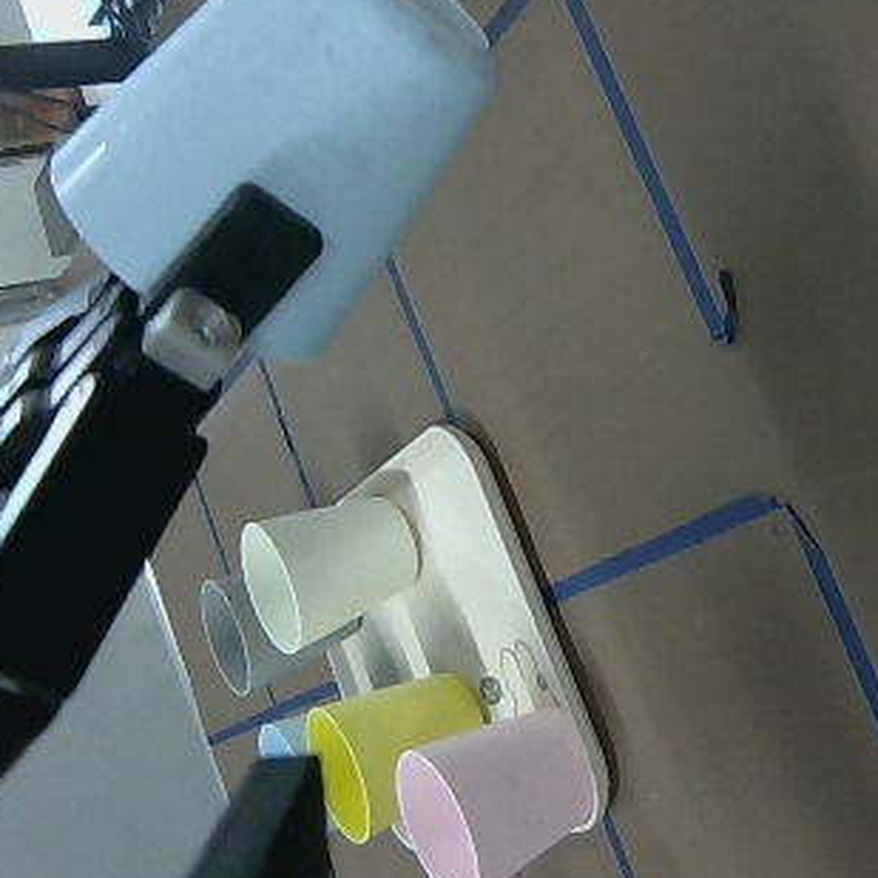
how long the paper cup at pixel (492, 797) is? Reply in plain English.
I make the paper cup at pixel (492, 797) about 10.3 cm.
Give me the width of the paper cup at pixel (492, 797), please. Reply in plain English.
My estimate is 6.7 cm.
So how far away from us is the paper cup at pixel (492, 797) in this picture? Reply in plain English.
The paper cup at pixel (492, 797) sits about 62.2 cm away.
